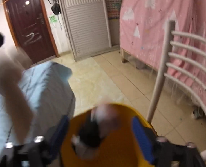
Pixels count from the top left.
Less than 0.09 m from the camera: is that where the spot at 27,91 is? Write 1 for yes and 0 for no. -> 0
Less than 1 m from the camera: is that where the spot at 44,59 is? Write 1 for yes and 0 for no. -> 0
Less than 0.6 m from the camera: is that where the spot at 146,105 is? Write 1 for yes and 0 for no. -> 0
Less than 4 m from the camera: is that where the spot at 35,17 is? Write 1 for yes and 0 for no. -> 1
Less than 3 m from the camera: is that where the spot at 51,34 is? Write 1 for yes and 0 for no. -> 1
